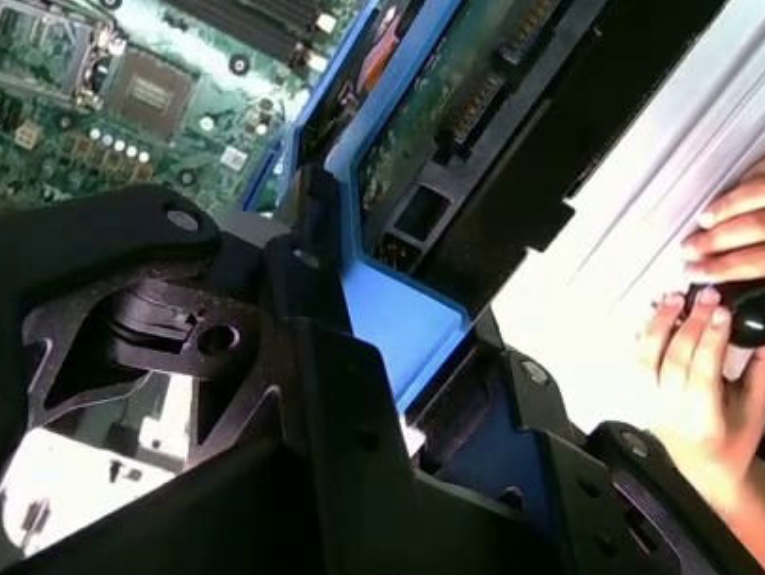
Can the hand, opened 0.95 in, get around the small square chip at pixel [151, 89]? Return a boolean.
false
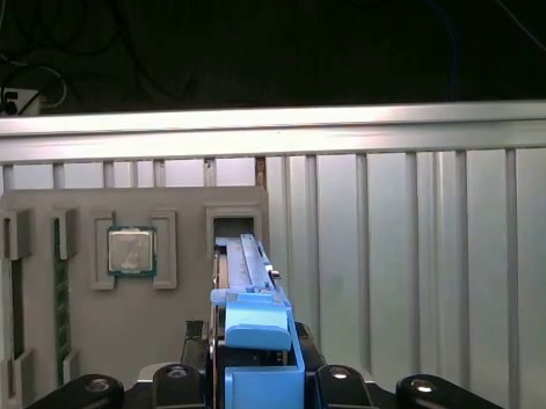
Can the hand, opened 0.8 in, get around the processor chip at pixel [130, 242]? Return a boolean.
false
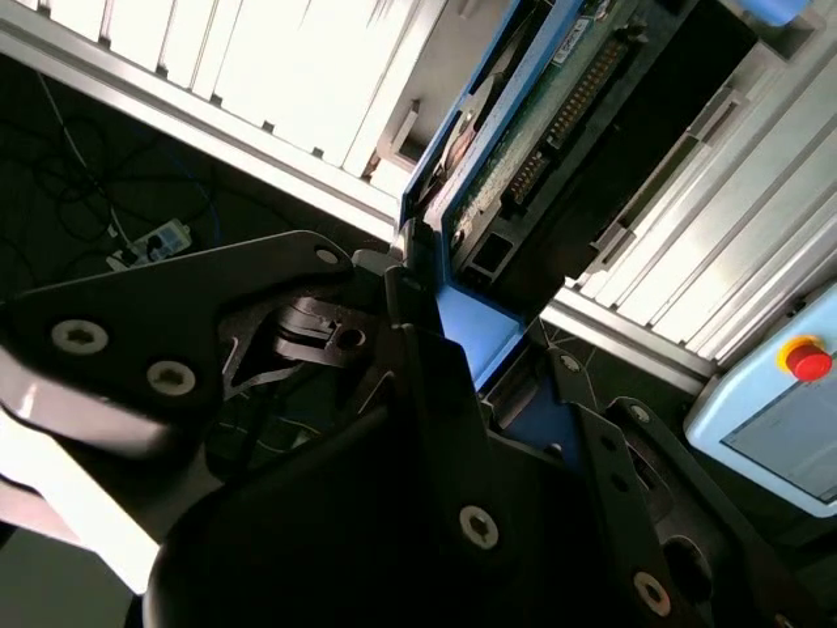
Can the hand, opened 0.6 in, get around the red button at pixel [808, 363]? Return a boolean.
false
